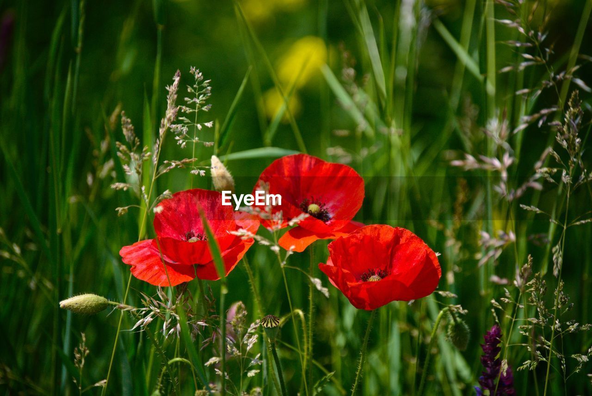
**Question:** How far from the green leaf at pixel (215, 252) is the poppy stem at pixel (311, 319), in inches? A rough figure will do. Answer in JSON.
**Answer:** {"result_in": 3}

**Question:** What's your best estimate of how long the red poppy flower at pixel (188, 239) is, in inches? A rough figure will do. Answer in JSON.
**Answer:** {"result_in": 3}

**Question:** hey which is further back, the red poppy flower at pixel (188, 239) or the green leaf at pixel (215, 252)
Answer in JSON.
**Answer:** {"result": "red poppy flower"}

